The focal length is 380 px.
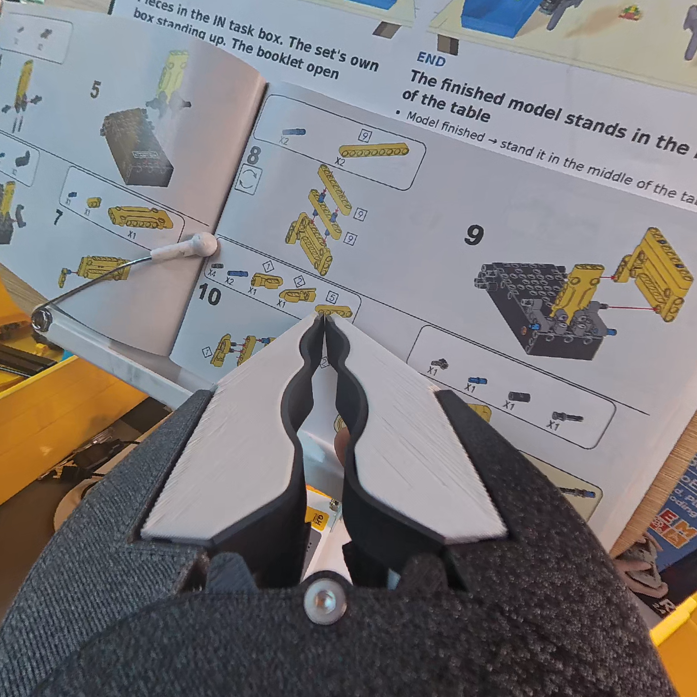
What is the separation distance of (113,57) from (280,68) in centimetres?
7.4

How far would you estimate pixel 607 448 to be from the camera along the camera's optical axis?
0.14 m

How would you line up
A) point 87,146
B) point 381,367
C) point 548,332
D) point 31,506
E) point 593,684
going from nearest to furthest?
point 593,684, point 381,367, point 548,332, point 87,146, point 31,506

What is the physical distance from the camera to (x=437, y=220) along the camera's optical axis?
0.478 feet

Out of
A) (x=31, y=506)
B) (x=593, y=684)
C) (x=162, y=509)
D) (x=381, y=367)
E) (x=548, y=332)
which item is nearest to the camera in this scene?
(x=593, y=684)

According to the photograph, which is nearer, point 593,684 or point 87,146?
point 593,684

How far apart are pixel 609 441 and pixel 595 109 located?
113mm

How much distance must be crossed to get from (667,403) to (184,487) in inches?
5.91

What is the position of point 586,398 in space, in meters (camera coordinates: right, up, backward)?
(0.082, -0.018, -0.137)

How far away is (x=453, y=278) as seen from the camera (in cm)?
14.5

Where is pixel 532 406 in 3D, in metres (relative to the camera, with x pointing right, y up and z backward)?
(0.066, -0.021, -0.141)

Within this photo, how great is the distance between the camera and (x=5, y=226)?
0.633ft

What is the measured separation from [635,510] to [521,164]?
0.424 ft

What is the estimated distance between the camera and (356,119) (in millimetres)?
150

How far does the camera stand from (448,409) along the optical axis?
3.58 inches

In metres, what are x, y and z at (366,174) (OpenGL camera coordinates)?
(0.007, 0.068, -0.151)

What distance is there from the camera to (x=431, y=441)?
82 millimetres

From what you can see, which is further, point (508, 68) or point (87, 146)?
point (87, 146)

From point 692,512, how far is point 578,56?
1.044 feet

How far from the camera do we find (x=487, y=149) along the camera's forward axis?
14.4cm

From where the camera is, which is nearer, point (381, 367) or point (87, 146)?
point (381, 367)

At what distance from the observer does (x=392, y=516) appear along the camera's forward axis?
0.07 m
